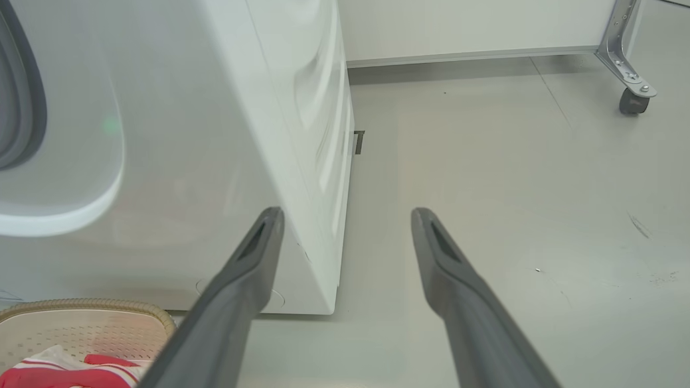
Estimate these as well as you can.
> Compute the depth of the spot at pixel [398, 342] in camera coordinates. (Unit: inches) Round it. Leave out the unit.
17
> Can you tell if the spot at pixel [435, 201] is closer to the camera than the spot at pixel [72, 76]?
no
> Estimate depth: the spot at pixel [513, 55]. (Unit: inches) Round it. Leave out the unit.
33
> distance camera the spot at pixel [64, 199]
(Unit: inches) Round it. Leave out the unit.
13
